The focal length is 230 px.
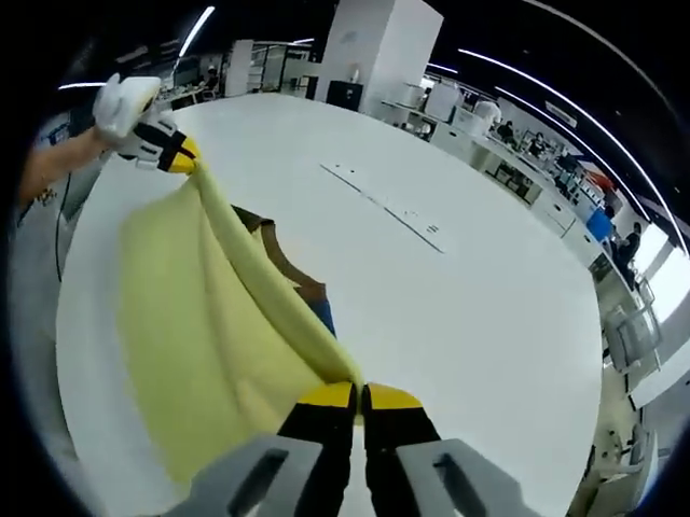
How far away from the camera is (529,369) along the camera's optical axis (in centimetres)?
21.2

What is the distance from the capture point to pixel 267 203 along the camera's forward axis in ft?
0.991

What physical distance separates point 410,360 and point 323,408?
0.131 metres

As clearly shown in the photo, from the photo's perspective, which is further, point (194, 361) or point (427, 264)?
point (427, 264)

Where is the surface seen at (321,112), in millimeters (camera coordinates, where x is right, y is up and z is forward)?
(-150, 730, 802)

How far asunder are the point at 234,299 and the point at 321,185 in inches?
10.63

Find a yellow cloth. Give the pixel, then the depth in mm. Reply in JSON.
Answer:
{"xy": [204, 345], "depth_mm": 138}

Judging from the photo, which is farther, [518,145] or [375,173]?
[518,145]

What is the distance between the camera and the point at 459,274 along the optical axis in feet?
0.960

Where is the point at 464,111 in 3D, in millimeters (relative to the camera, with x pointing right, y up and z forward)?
(1002, 1547, 1516)

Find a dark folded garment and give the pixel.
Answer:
[290, 274]

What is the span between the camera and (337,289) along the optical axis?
0.762ft

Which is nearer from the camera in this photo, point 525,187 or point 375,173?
point 375,173

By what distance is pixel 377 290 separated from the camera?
243 mm

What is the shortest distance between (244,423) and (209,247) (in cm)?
15.0

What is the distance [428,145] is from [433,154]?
0.109 m

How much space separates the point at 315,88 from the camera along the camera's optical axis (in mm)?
2268

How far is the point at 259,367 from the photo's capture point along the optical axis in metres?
0.135

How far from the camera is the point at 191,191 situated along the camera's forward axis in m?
0.208
